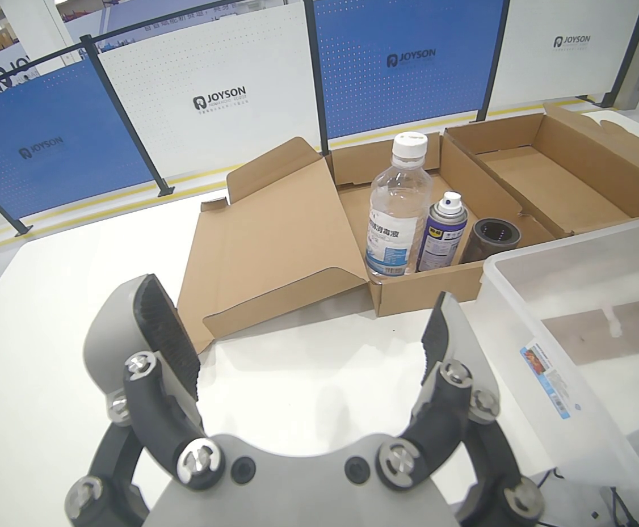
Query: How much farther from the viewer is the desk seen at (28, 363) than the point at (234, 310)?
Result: 5.0cm
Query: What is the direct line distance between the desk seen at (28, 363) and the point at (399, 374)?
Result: 51.1cm
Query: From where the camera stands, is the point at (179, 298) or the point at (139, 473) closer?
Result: the point at (139, 473)
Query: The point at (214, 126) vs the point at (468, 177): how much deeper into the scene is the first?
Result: 172.5cm
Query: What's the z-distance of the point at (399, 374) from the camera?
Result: 28.9cm
